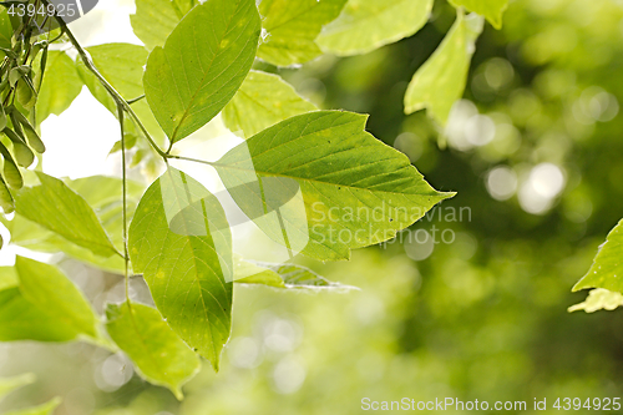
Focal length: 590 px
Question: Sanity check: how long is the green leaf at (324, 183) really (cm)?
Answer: 7.7 centimetres.

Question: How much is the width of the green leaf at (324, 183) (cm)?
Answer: 4.8 centimetres.

